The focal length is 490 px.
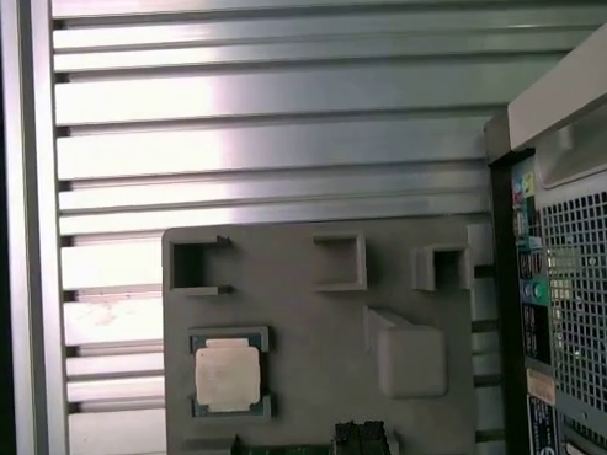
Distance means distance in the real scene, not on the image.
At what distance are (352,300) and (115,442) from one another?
0.646ft

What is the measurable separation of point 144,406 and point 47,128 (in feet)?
0.700

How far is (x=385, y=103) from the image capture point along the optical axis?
14.23 inches

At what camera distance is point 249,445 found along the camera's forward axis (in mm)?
336

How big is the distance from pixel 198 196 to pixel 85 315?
0.387 feet

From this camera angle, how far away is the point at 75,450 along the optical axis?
0.345 metres

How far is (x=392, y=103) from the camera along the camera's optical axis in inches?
14.23

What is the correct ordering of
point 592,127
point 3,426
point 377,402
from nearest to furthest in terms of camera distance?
point 592,127 → point 377,402 → point 3,426

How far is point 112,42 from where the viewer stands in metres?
0.371

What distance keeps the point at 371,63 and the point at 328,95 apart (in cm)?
4.0

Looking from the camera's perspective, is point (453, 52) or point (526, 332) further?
point (453, 52)

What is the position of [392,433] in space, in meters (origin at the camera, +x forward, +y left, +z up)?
(0.331, -0.062, -0.144)

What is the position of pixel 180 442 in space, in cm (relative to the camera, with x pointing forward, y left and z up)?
(33.6, 8.6, -15.0)

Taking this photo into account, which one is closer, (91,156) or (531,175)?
(531,175)

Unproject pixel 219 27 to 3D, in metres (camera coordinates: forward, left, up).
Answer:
(0.369, 0.061, 0.147)

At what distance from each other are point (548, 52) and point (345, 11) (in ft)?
0.509

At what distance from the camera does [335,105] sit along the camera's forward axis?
36.2 cm

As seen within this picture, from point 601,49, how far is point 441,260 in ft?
0.529

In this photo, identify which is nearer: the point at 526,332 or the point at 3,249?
the point at 526,332

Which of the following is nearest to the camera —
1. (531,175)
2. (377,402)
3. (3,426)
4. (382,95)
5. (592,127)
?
(592,127)

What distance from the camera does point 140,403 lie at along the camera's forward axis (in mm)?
347

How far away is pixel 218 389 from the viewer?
325 mm

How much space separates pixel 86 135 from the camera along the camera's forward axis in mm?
366
